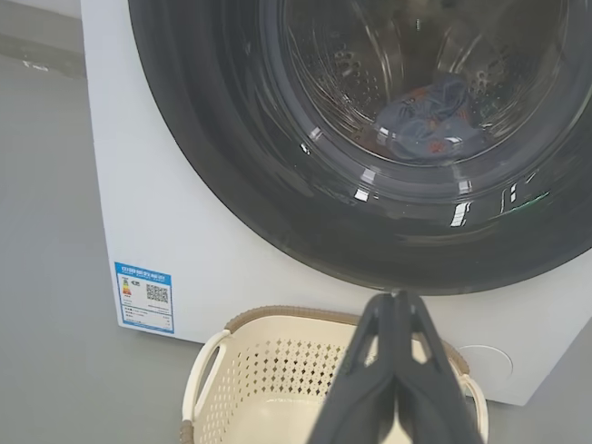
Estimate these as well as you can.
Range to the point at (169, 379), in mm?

608 mm, roughly.

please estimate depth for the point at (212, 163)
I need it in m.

Looks like 0.437 m.

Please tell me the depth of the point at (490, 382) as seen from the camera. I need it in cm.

Roughly 56.4 cm from the viewpoint.

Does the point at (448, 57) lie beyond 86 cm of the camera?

no

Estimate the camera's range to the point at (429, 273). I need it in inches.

The depth is 17.3 in.

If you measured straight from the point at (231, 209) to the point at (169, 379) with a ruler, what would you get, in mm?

roughly 275 mm

